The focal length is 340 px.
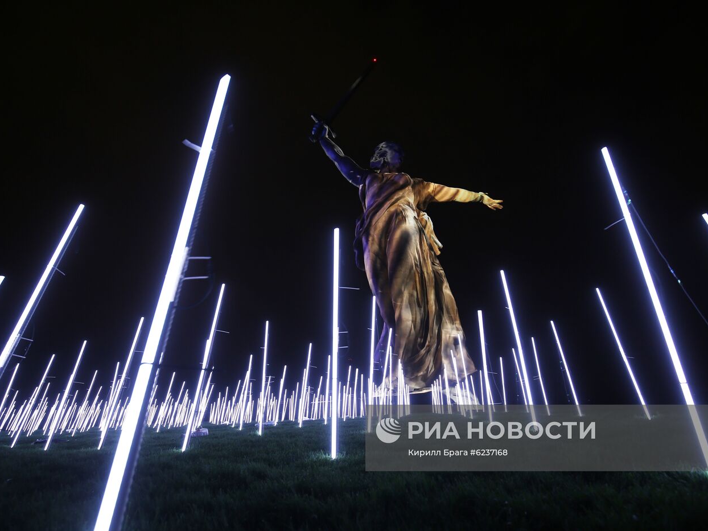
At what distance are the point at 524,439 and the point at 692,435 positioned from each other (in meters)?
3.94

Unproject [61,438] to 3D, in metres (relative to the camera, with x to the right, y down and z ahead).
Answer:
(-15.96, 9.45, 19.37)

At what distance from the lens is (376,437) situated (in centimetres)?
893

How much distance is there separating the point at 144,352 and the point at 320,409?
163 ft

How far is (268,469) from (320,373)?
122 feet

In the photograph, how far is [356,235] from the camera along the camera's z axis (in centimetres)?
1020

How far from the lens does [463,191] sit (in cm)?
1097

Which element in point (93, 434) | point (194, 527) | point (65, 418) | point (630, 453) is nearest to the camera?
point (194, 527)

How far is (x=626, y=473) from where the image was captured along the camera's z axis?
16.1 ft

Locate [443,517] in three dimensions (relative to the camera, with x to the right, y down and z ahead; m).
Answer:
(1.03, 2.90, 3.93)

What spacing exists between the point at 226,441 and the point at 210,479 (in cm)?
662

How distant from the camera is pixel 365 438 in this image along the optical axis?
9.44 meters

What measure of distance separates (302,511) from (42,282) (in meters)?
8.69

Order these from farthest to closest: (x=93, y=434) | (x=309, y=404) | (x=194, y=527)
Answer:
(x=309, y=404)
(x=93, y=434)
(x=194, y=527)

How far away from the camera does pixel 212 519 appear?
419cm

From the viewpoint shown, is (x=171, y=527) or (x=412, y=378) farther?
(x=412, y=378)

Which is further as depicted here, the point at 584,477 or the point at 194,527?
the point at 584,477

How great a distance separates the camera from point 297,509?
4.46m

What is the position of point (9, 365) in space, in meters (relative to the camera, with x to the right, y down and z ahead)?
(-8.24, 2.40, 8.54)

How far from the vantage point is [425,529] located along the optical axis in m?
3.67

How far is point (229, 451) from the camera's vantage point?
9.30 meters

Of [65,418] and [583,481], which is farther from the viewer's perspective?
[65,418]

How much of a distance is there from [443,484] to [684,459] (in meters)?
4.39
